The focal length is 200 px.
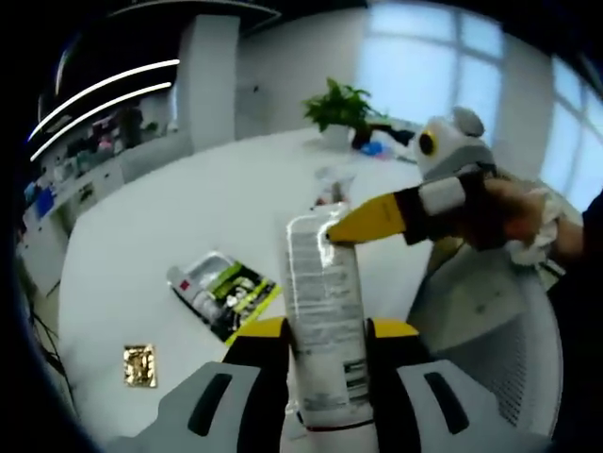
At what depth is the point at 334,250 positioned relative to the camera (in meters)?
0.130

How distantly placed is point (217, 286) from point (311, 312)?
0.219 metres

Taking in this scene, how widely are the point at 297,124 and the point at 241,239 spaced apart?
2635 mm

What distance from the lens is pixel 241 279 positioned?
0.279m

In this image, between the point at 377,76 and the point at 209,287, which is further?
the point at 377,76

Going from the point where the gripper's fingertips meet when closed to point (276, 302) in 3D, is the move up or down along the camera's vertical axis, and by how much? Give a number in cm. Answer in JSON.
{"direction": "down", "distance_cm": 4.5}

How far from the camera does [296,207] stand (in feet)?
1.516

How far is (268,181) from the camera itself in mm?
574

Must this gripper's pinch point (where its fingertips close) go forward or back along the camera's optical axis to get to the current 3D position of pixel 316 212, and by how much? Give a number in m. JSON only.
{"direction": "forward", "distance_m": 0.024}

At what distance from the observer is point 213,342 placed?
0.198 m

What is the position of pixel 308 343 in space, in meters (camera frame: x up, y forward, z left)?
(-0.060, 0.097, 0.007)

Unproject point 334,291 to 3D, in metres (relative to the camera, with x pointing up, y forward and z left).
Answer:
(-0.034, 0.114, -0.008)

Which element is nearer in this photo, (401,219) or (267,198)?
(401,219)

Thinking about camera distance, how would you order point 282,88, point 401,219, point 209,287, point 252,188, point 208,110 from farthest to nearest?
1. point 282,88
2. point 208,110
3. point 252,188
4. point 209,287
5. point 401,219

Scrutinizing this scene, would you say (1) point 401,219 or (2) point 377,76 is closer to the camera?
(1) point 401,219

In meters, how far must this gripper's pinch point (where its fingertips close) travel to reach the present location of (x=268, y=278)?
0.184

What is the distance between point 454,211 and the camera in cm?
11.1

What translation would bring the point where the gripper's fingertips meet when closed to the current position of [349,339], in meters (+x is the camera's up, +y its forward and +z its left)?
(-0.007, -0.027, -0.018)

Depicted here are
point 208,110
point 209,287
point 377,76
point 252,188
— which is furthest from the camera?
point 208,110

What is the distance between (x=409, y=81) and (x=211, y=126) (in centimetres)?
249.7

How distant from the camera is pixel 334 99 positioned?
0.845m

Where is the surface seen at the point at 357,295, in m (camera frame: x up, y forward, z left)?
(-0.038, 0.115, -0.022)

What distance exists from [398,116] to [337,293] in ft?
7.723

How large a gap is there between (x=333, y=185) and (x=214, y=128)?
280.0 cm

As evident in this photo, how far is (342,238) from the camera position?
0.126 metres

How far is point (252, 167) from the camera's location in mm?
675

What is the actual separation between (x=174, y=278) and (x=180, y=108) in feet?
9.330
